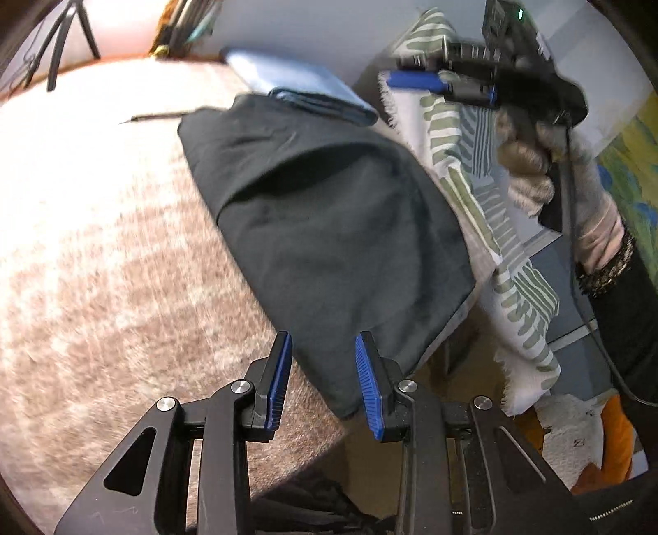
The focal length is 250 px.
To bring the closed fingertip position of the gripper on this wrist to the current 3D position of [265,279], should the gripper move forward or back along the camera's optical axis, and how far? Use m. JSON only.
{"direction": "forward", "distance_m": 0.026}

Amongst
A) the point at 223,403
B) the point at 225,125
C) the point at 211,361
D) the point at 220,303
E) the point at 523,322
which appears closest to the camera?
the point at 223,403

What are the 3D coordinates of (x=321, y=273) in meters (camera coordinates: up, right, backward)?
(-0.003, -0.002, -0.170)

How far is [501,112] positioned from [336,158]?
16.1 cm

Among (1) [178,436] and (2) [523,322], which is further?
(2) [523,322]

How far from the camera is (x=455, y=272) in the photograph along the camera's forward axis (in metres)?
0.229

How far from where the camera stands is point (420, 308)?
7.36 inches

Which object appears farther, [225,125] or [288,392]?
[225,125]

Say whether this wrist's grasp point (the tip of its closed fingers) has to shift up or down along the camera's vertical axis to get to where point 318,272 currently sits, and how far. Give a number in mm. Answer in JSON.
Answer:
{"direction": "up", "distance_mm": 33}

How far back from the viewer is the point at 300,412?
0.422ft

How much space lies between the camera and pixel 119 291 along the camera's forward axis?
0.107 meters

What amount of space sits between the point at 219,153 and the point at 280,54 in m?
0.484

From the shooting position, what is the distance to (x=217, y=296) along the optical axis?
0.464 feet

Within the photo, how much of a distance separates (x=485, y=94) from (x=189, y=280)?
10.27 inches

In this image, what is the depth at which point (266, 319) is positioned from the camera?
15.1 centimetres

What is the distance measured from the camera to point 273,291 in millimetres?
155

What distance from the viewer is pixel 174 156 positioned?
177 millimetres

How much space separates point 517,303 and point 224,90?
726mm

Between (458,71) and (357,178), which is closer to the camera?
(458,71)

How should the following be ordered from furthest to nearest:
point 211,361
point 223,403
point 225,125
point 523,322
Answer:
point 523,322 > point 225,125 > point 211,361 > point 223,403

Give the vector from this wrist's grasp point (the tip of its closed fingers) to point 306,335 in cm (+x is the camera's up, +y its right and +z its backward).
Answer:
(-0.5, -1.1, -1.8)

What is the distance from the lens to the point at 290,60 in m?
0.417

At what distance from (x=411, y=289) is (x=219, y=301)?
0.140 metres

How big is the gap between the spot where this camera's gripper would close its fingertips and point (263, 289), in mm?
50

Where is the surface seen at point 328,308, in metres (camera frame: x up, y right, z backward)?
(-0.025, 0.002, -0.161)

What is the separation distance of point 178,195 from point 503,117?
273mm

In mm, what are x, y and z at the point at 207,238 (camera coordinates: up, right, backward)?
(21, -79, -157)
